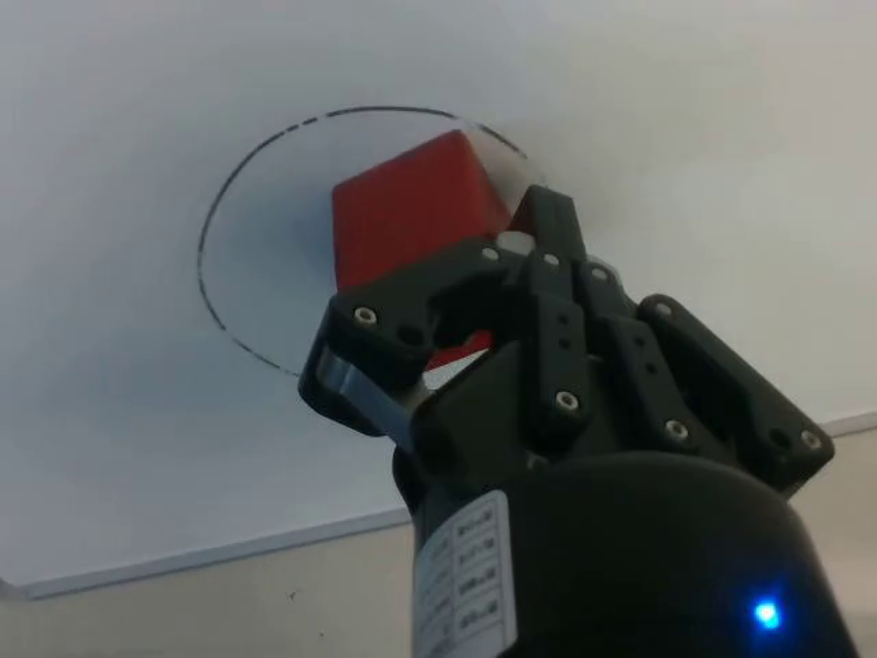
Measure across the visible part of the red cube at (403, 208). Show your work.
Physical size: about 5.2 cm
Endpoints: (334, 234), (488, 178)
Size in pixels = sqrt((488 - 334)^2 + (234 - 178)^2) = 164 px
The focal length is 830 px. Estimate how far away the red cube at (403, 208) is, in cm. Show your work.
Distance = focal length * physical size / size in pixels = 830 * 5.2 / 164 = 26.3 cm
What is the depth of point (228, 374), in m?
0.35
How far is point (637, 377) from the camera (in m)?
0.15
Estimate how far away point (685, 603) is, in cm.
10.0
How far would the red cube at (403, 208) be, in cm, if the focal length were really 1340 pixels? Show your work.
Distance = focal length * physical size / size in pixels = 1340 * 5.2 / 164 = 42.5 cm
